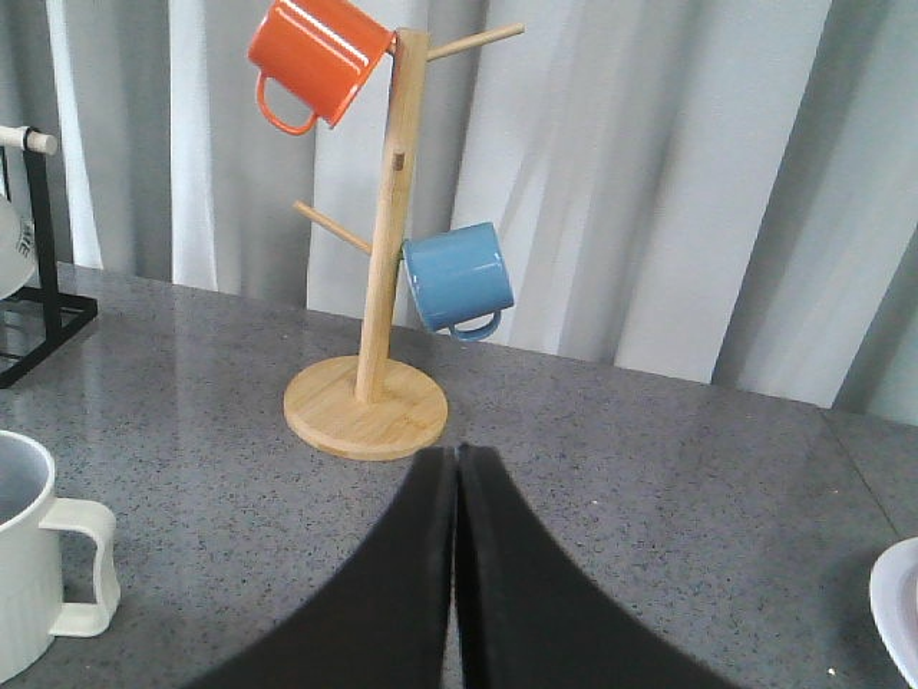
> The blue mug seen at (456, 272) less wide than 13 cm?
Yes.
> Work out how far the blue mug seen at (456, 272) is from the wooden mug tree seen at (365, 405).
14.1 cm.
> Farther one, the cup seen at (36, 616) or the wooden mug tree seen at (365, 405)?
The wooden mug tree.
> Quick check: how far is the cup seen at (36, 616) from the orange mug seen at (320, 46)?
34.1 cm.
